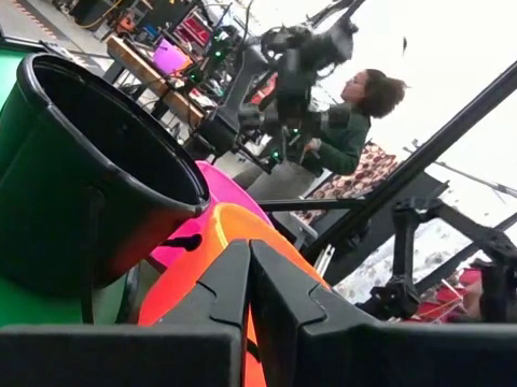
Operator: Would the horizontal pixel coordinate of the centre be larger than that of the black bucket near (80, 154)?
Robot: yes
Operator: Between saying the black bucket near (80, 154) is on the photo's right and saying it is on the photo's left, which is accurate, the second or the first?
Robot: the second
